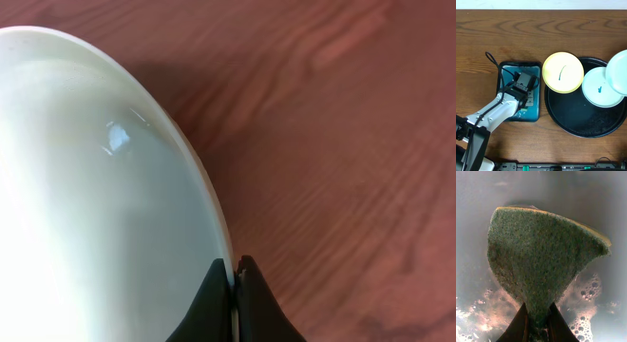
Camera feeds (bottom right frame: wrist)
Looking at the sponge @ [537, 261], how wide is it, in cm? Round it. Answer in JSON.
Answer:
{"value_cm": 6}
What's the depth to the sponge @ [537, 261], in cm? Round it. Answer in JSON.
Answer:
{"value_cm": 8}
